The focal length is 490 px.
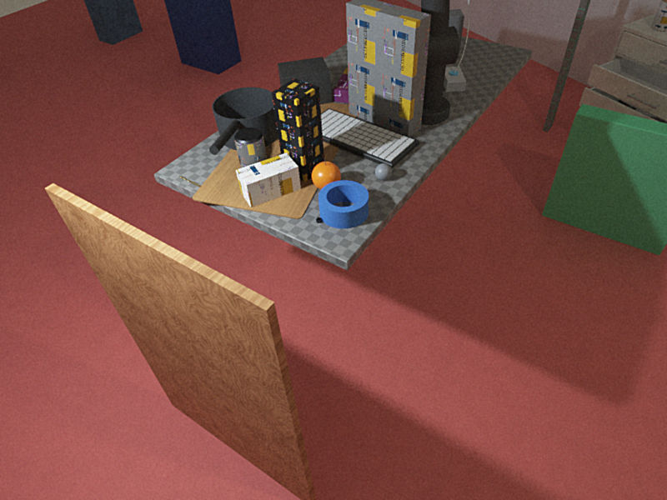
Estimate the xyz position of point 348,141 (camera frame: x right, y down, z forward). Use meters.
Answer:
(0.038, -0.283, 1.281)

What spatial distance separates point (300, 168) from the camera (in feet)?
3.849

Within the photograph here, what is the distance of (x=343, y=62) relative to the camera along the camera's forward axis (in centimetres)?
164.8

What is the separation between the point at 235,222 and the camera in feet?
7.821

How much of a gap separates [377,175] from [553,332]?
3.649 ft

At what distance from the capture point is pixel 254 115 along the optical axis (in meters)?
1.407

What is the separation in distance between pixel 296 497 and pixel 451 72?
1.372m

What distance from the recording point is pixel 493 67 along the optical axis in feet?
5.157

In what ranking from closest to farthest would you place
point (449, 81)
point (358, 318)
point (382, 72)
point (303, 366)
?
1. point (382, 72)
2. point (449, 81)
3. point (303, 366)
4. point (358, 318)

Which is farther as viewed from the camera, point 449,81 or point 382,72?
point 449,81

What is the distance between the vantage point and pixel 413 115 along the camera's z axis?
127.5 centimetres

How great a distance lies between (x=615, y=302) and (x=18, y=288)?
249.9 cm

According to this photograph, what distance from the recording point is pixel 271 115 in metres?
1.271

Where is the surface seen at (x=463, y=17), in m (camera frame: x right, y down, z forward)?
(0.415, -0.747, 1.576)

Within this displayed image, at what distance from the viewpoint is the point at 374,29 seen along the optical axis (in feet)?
3.884

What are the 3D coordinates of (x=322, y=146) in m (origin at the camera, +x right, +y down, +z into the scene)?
(-0.027, -0.250, 1.187)

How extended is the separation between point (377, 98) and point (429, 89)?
0.463 feet

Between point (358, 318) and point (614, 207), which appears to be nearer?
point (358, 318)

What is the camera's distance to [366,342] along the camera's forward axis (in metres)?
1.869

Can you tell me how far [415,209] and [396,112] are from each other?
114.1 cm

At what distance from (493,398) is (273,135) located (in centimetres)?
114.2

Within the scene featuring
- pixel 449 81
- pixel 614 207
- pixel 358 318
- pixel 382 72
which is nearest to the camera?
pixel 382 72
